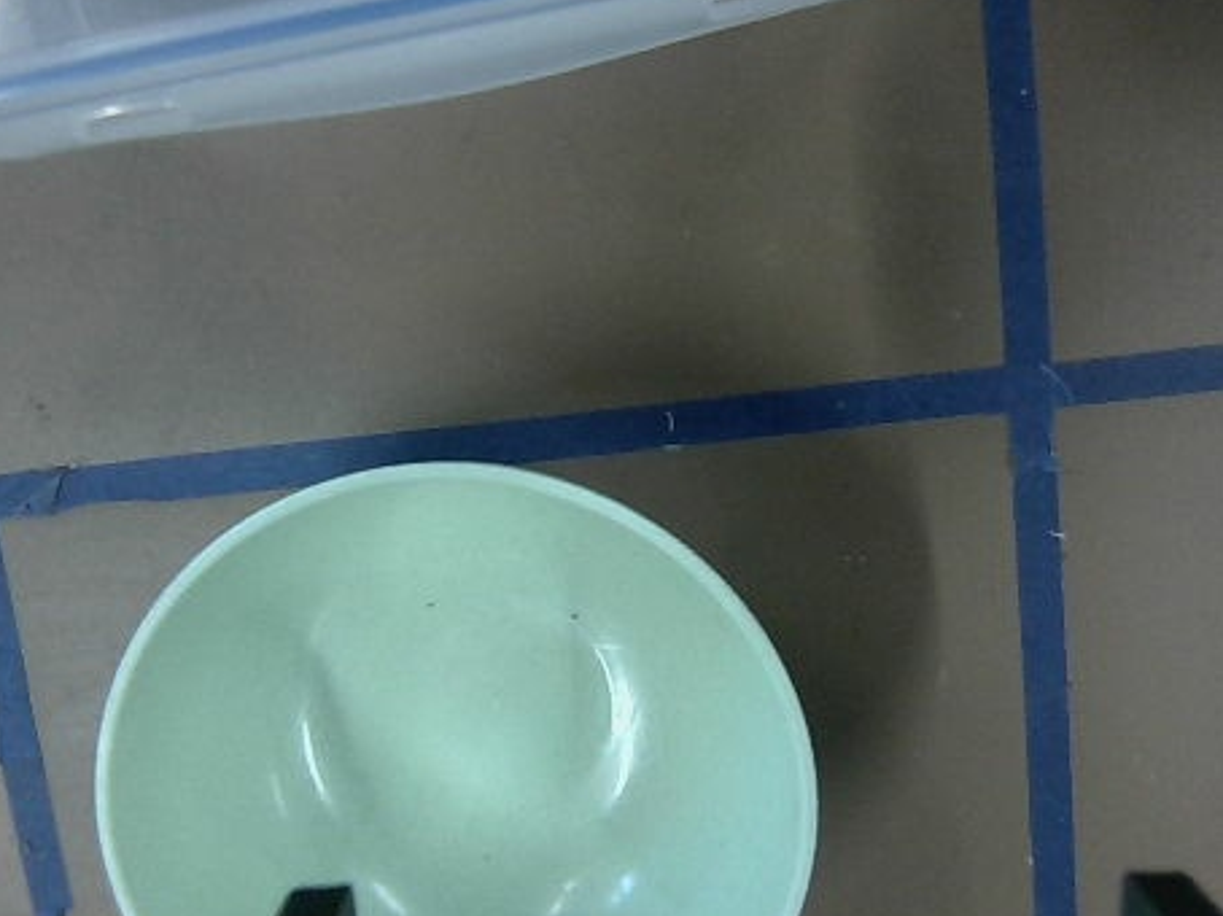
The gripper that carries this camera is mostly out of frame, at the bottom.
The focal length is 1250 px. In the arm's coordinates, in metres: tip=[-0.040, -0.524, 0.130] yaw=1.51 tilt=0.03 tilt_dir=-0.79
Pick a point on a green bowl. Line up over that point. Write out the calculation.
Green bowl: pixel (456, 691)
Where the gripper would land: (706, 681)
Gap right in the picture ≈ -0.056 m
Gap up in the picture ≈ -0.010 m
Picture right, in the arm's axes = (cos(yaw), sin(yaw)) = (cos(1.51), sin(1.51)) = (0.061, 0.998)
Picture up, in the arm's axes = (-sin(yaw), cos(yaw)) = (-0.998, 0.061)
Move = gap right * picture right + gap up * picture up = -0.056 * (0.061, 0.998) + (-0.010) * (-0.998, 0.061) = (0.007, -0.056) m
Goal = tip + move = (-0.040, -0.524) + (0.007, -0.056) = (-0.033, -0.580) m
Length of the move = sqrt(0.007^2 + (-0.056)^2) = 0.056 m
Already lined up (within 0.02 m)? 0.056 >= 0.02, so no
